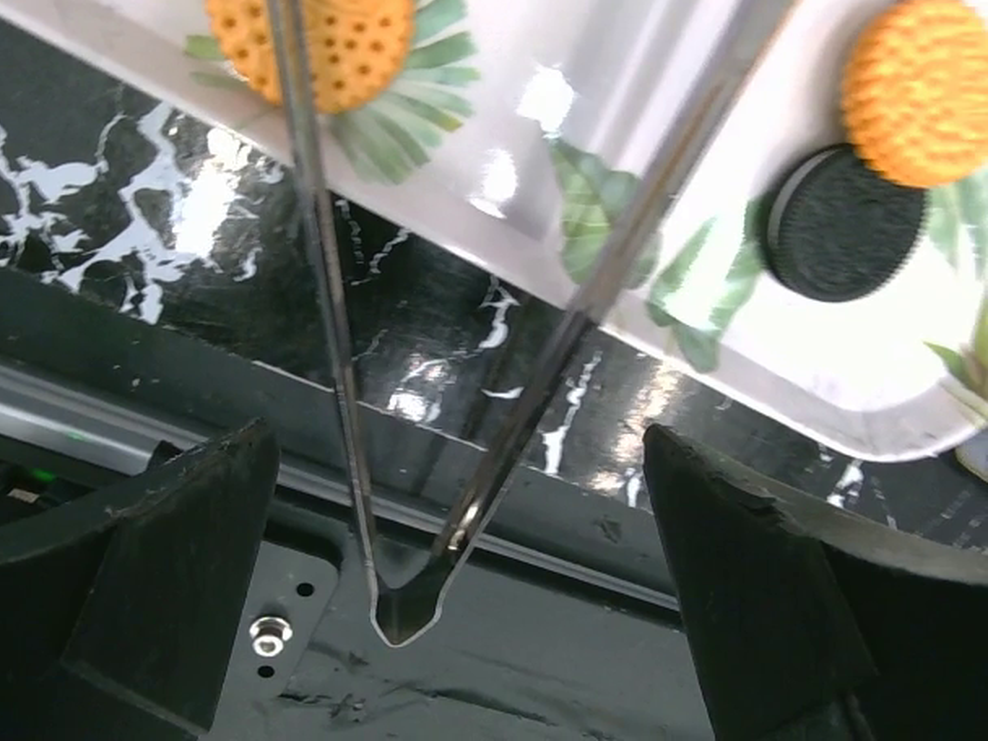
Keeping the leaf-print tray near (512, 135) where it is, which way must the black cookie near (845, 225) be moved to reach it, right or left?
left
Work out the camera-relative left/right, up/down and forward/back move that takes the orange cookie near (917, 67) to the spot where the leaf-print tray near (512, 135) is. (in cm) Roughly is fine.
left: 10 cm; down: 1 cm; forward: 1 cm
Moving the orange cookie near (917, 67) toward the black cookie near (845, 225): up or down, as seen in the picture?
down
